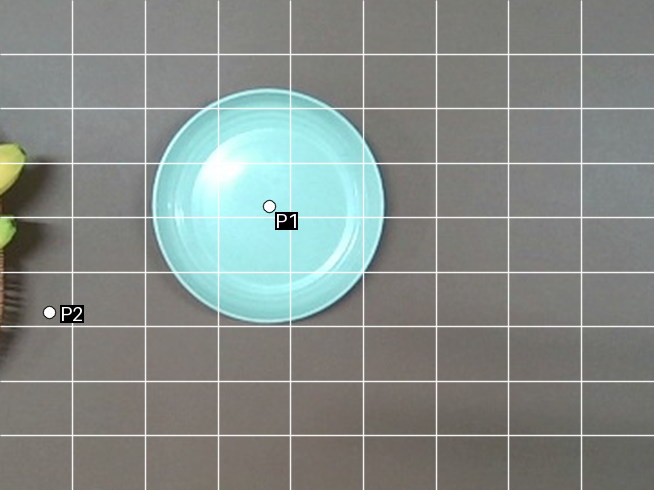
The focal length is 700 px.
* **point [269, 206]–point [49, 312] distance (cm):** 22.4
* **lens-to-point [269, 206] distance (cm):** 62.2
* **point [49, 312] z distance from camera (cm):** 61.9
